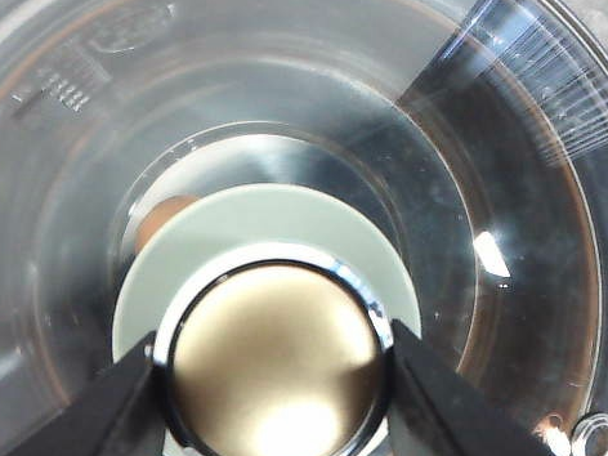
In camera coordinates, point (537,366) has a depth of 206 mm.
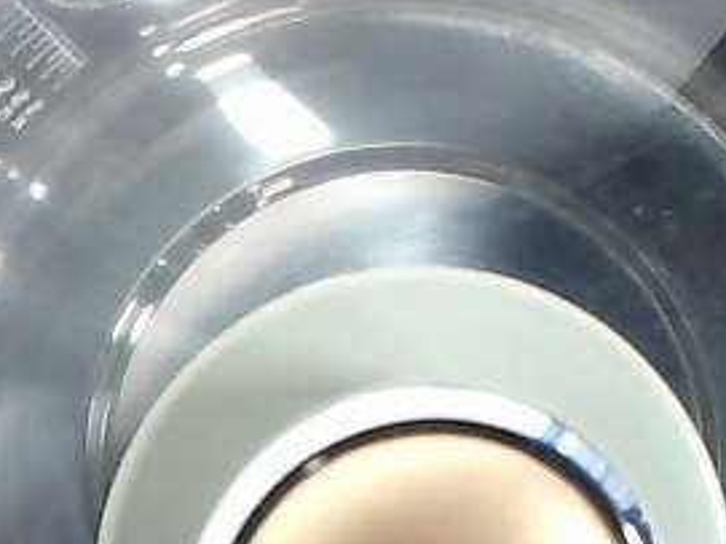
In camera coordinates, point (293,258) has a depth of 261 mm.
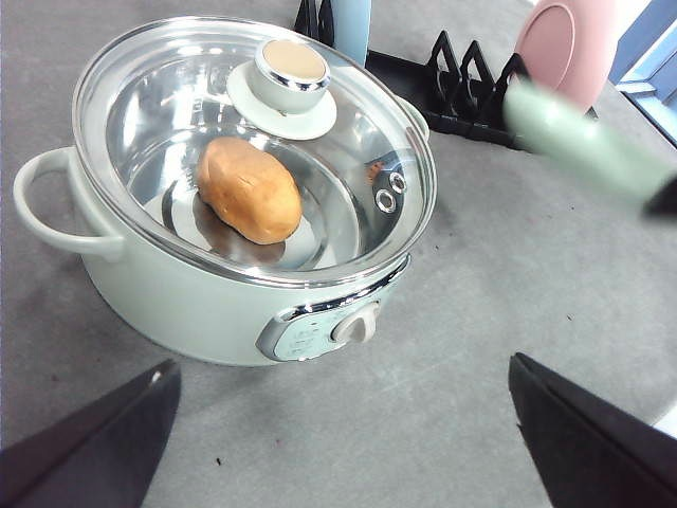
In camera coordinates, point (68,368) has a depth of 334 mm.
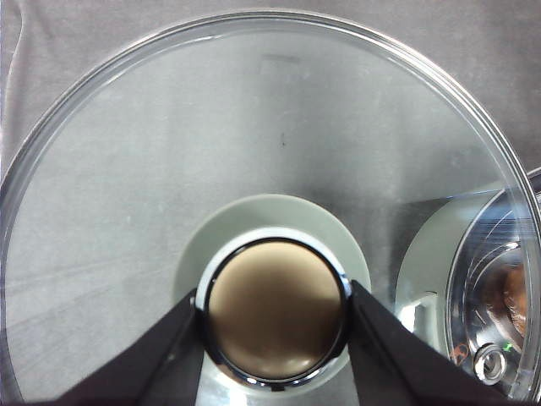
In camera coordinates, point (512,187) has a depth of 172 mm.
